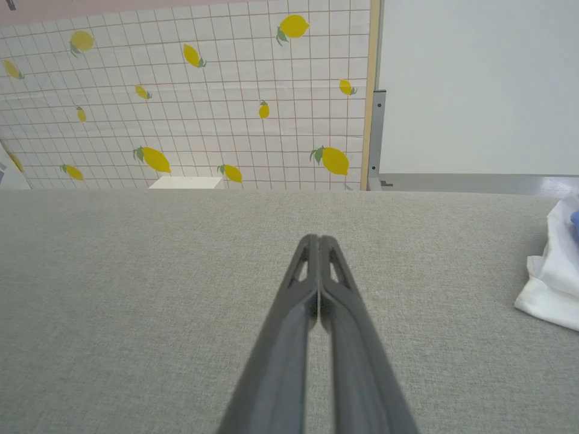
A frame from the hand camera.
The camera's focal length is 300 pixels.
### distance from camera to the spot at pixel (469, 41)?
31.9 in

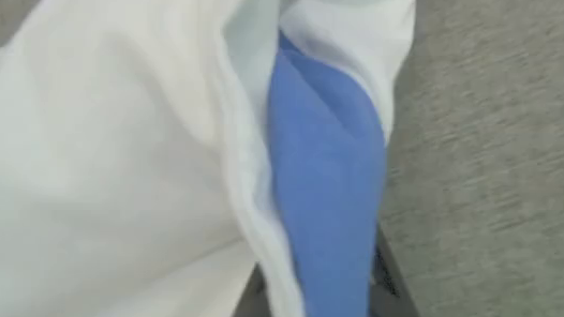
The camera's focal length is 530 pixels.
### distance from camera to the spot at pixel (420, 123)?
4.3 in

